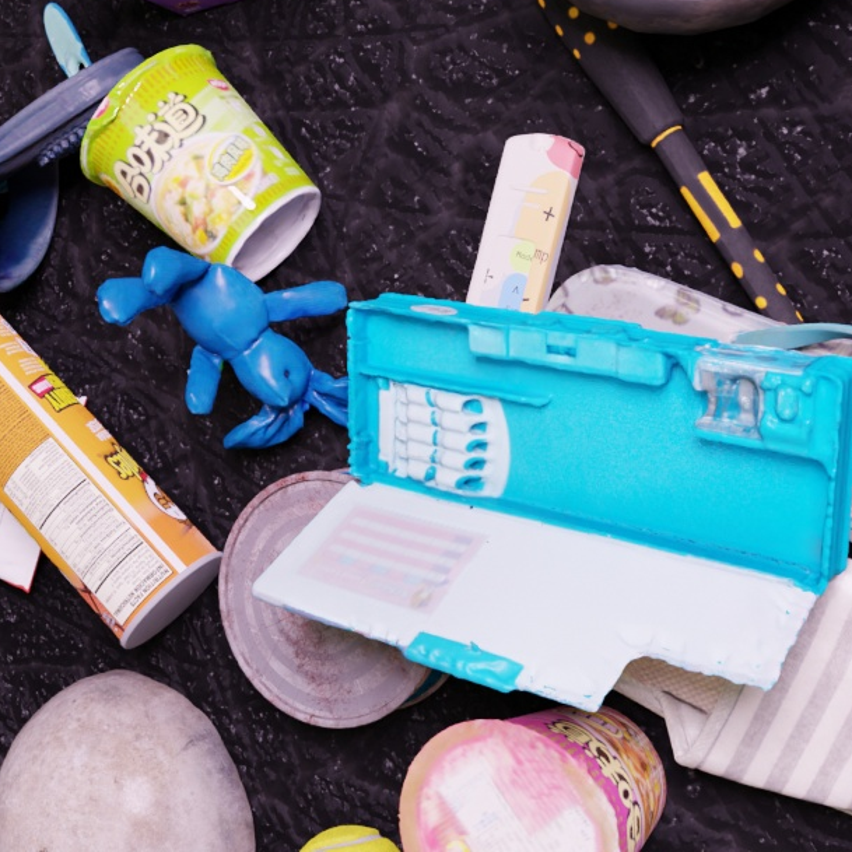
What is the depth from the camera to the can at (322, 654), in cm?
67.2
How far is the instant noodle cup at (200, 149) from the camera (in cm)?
70.4
